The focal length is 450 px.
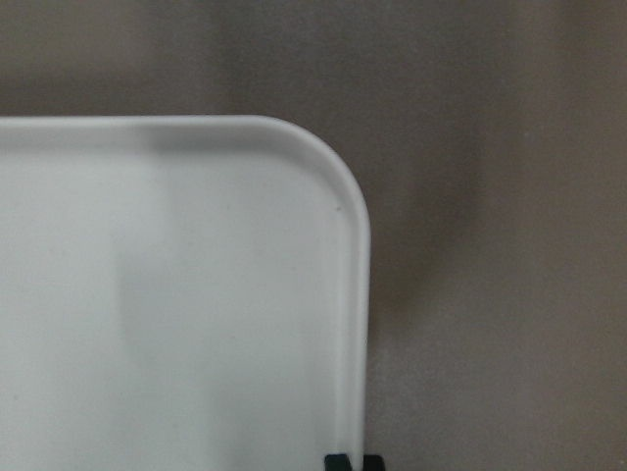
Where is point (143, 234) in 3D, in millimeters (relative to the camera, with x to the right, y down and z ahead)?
(-67, 0, 177)

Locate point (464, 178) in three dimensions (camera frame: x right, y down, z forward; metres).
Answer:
(0.059, -0.022, 0.177)

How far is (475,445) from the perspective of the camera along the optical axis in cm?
19.4

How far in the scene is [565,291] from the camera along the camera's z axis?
182 millimetres

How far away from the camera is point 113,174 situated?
0.173 meters

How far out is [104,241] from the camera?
0.576 feet

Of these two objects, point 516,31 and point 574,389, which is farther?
point 574,389

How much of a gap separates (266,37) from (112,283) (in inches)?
4.41

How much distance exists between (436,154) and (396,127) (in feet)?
0.062

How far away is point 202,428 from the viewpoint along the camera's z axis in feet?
0.597

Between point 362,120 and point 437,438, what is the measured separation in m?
0.137

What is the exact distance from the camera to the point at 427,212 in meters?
0.179

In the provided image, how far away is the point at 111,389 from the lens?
0.577 feet

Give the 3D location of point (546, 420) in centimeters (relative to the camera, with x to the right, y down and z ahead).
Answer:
(9.7, 7.8, 19.0)

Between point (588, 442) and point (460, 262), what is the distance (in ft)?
0.315

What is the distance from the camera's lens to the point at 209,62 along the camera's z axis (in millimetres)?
175

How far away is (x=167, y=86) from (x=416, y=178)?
104mm

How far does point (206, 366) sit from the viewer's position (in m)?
0.178

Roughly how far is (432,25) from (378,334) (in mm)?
122
